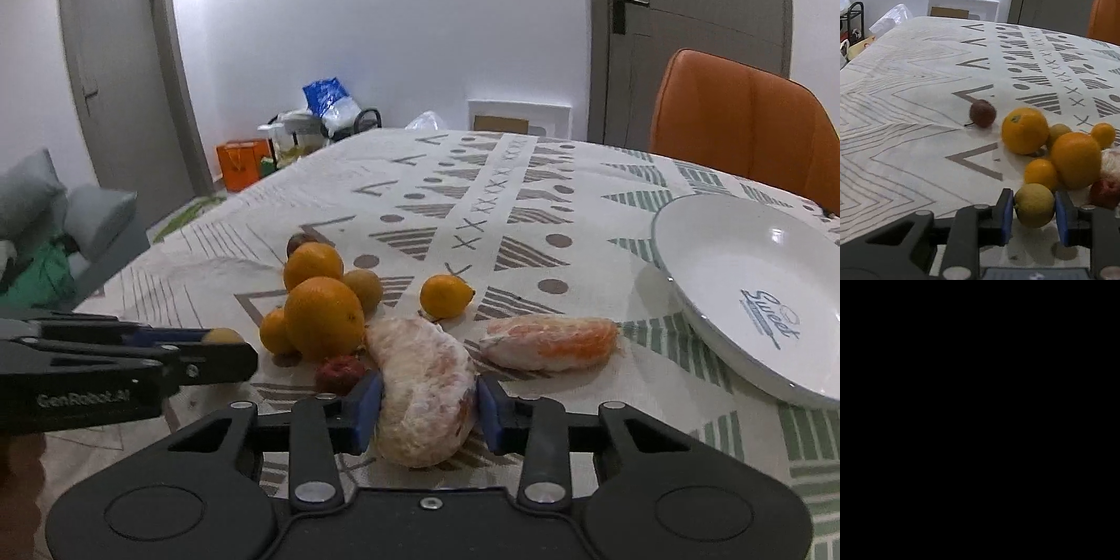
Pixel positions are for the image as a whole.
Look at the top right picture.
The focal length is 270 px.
Depth to the small yellow-green fruit seen at (x=1034, y=204), please. In cm, please. Leave out the unit.
13.8

Is it more than 10 cm from the camera to the spot at pixel (x=952, y=233)? (yes/no)
No

Of the two, the spot at pixel (x=918, y=94) and the spot at pixel (x=1062, y=264), which is closest to the camera?
spot at pixel (x=1062, y=264)

If I'm looking through this camera, how far away is the spot at pixel (x=1064, y=17) (cm)? Leave out the unit.
154.4

depth from camera for the spot at pixel (x=1083, y=197)
In cm, please. Leave out the unit.
18.3

